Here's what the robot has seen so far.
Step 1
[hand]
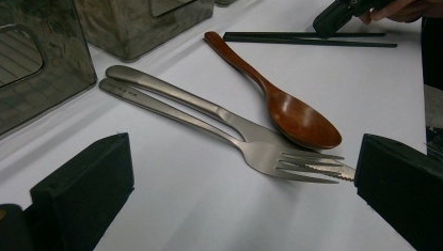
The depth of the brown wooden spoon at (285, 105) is 18.8 cm.
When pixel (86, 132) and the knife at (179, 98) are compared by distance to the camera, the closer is pixel (86, 132).
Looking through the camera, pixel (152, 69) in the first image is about 22.0 cm away.
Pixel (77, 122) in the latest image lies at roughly 16.9 cm from the camera.
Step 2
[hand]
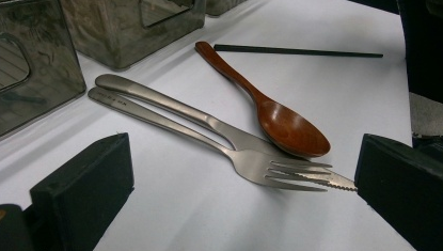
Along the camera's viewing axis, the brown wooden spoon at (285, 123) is 18.4 cm out.
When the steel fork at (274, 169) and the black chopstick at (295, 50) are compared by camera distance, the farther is the black chopstick.
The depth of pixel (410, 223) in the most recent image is 6.5 cm.
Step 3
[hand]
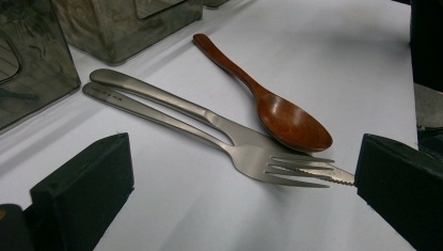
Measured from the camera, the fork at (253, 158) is 16.2 cm away.
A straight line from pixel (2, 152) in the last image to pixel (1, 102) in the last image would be 3.1 cm long.
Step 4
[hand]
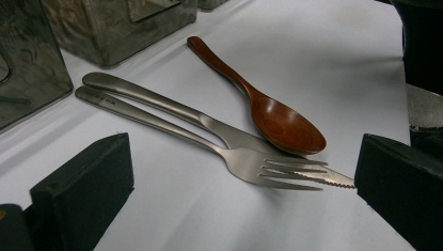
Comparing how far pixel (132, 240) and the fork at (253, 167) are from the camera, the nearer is pixel (132, 240).
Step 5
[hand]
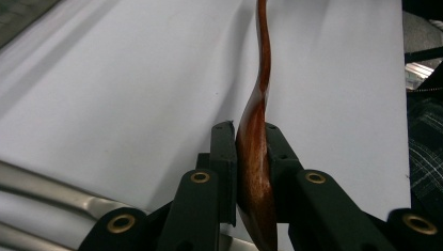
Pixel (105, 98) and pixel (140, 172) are 5.2 cm apart.
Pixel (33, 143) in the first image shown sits 15.4 cm from the camera.
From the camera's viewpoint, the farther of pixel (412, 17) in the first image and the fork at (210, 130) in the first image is pixel (412, 17) in the first image.
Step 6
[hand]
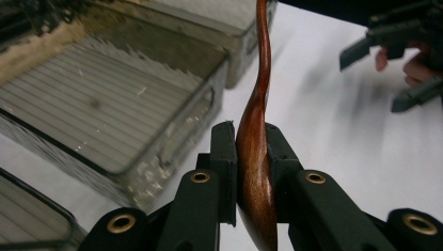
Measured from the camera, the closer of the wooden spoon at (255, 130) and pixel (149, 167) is the wooden spoon at (255, 130).
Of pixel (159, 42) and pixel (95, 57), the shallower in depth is pixel (159, 42).
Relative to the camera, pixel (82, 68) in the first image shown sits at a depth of 17.9 cm.
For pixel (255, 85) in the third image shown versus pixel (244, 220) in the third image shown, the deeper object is pixel (255, 85) in the third image shown.
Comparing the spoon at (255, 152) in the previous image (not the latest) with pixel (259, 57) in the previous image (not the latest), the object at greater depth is pixel (259, 57) in the previous image (not the latest).
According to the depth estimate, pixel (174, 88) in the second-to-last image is 14.9 cm from the camera.
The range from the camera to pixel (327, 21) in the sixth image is 43.1 cm.
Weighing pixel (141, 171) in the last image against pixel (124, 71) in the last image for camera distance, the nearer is pixel (141, 171) in the last image.
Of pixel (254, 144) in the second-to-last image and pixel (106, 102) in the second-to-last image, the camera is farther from pixel (106, 102) in the second-to-last image.
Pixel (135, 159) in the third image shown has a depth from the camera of 15.2 cm.
